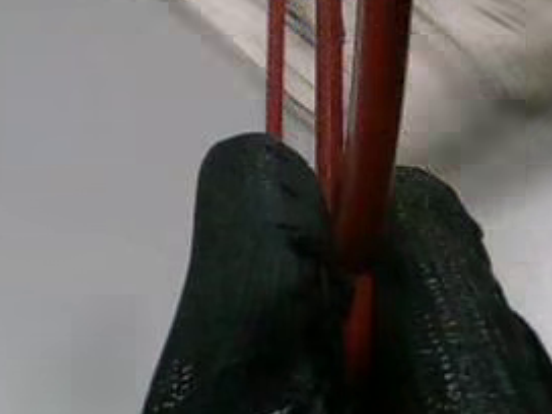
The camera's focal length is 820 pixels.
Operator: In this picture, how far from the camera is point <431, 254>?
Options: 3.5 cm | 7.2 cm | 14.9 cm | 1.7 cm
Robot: 7.2 cm
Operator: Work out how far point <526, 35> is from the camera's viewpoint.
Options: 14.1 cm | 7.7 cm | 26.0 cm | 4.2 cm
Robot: 26.0 cm
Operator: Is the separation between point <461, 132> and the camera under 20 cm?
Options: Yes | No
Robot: No
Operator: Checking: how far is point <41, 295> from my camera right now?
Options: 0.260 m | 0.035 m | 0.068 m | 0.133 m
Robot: 0.260 m
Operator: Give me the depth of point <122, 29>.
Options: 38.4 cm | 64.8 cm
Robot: 38.4 cm
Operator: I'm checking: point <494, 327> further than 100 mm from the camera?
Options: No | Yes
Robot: No
